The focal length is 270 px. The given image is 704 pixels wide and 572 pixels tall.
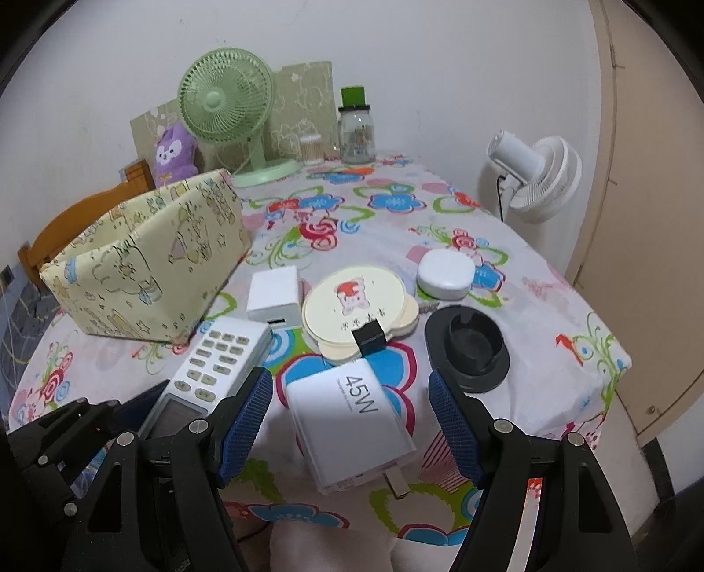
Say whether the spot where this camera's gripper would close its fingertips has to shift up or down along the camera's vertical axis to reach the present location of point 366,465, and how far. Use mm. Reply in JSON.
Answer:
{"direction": "down", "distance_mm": 28}

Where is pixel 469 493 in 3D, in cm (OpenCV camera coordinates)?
(5.9, 9.6, 10.0)

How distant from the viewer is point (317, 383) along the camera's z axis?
0.126 meters

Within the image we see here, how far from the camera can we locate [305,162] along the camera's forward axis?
1.966 ft

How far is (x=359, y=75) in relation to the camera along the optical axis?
20.36 inches

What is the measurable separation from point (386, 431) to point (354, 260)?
17.4cm

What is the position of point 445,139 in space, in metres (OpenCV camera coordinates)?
(0.277, -0.473, 0.651)

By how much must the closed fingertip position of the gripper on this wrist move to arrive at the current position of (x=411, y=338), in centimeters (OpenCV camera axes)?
(4.0, -1.2, 4.5)

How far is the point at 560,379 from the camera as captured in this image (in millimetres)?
131

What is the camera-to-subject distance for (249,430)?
85 mm

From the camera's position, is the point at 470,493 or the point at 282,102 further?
the point at 282,102

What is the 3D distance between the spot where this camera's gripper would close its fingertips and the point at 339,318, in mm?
53

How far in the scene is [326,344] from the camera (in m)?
0.164

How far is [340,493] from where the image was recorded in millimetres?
108

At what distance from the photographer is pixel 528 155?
0.518 m

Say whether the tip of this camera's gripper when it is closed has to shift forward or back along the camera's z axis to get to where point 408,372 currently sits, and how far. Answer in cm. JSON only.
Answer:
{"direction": "forward", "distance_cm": 2.6}

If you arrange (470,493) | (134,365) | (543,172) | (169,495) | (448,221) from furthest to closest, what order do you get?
(543,172) → (448,221) → (134,365) → (470,493) → (169,495)

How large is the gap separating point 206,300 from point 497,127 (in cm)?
89.4

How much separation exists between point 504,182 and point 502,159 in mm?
66

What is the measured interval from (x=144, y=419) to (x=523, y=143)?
33.86 inches

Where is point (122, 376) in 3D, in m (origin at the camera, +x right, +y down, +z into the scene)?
(-0.193, 0.064, 0.162)

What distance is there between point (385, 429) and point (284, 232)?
0.264 metres

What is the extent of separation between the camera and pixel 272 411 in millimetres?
143

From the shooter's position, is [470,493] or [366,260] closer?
[470,493]

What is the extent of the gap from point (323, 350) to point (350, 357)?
0.058ft

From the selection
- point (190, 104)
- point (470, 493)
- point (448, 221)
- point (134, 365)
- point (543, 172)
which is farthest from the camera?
point (543, 172)

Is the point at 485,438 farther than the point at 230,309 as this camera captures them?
No
